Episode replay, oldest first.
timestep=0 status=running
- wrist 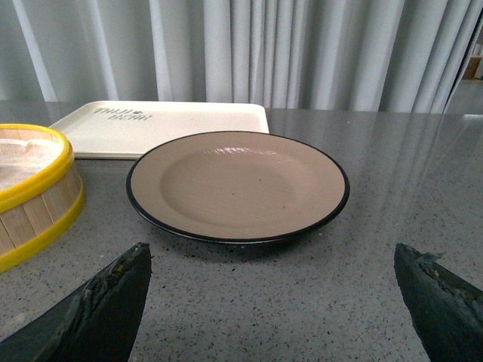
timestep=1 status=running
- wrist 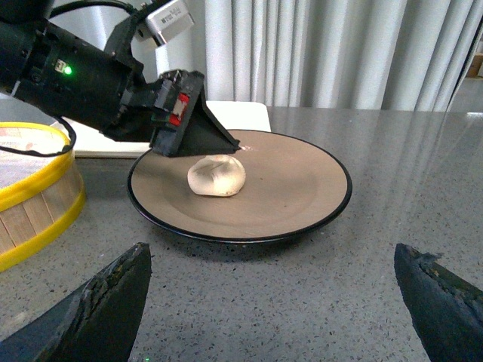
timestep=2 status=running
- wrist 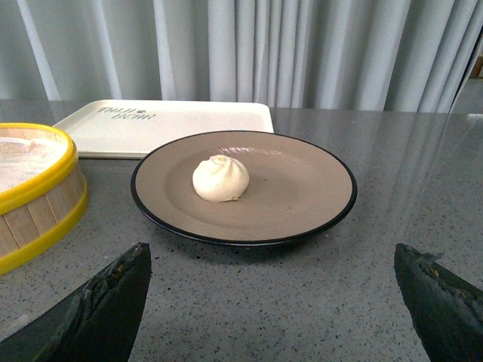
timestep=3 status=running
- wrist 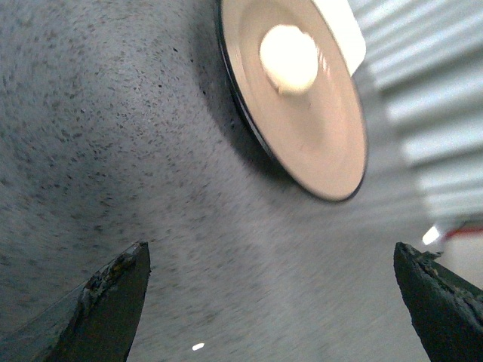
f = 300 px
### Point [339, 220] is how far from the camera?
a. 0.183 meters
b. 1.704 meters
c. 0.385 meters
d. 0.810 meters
c

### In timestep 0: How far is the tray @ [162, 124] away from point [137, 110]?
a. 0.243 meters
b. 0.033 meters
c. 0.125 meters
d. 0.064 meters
c

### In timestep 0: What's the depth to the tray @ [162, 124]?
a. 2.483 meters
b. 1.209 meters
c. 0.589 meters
c

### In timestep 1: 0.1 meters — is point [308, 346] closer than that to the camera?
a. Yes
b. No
b

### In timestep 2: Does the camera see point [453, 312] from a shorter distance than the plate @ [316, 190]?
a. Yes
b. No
a

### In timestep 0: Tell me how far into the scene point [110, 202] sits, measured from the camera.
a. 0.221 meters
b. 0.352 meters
b

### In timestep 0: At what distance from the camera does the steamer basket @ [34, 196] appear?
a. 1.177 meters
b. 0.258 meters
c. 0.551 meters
b

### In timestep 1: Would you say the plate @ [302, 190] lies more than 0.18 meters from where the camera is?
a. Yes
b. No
a

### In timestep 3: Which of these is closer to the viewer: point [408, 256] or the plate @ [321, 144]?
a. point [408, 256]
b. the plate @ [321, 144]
a

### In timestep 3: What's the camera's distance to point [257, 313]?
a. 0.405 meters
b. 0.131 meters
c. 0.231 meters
c

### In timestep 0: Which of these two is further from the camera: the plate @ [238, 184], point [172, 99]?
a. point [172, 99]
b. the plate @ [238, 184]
a

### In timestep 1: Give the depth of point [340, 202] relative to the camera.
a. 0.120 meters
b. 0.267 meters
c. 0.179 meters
b

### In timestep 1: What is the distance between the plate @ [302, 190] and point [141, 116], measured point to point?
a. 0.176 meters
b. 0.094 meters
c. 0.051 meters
a

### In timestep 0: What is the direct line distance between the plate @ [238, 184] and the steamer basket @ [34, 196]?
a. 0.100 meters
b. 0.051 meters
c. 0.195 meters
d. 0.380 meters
c

